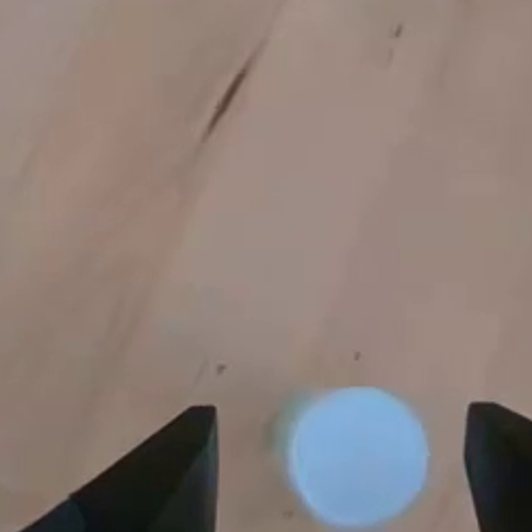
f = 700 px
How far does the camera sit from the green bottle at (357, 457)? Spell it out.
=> thirteen centimetres
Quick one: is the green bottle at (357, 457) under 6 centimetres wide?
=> yes
